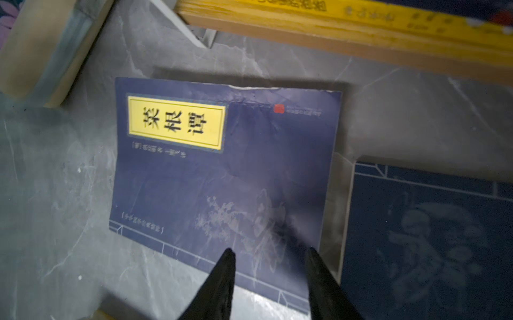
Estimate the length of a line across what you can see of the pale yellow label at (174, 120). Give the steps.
Actual span ≈ 3.1 cm
Edges: (172, 141), (177, 101)
Span in the image = √((177 - 172)² + (141 - 101)²) = 40 px
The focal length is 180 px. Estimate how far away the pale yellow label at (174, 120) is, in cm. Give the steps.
Distance from the camera = focal length × actual span / span in the image = 180 × 3.1 / 40 = 13.9 cm
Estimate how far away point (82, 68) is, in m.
0.223
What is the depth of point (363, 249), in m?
0.104
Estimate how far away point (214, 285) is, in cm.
6.7
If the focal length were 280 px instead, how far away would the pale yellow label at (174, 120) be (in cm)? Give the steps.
Distance from the camera = focal length × actual span / span in the image = 280 × 3.1 / 40 = 21.7 cm
